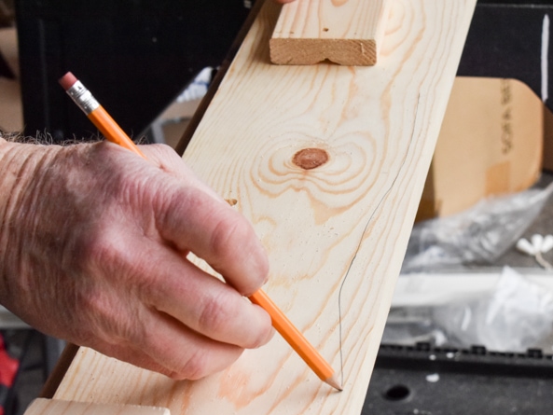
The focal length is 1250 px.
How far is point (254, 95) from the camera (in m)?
0.585
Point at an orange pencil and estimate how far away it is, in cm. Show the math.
Location: (257, 297)
Endpoints: (64, 76), (341, 389)
Size in the image = √((341 - 64)² + (389 - 76)²) = 418 px
Real size ≈ 15.4 cm
Depth = focal length · real size / size in the image = 1250 · 15.4 / 418 = 46.1 cm
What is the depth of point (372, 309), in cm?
48.2
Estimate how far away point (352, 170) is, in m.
0.535
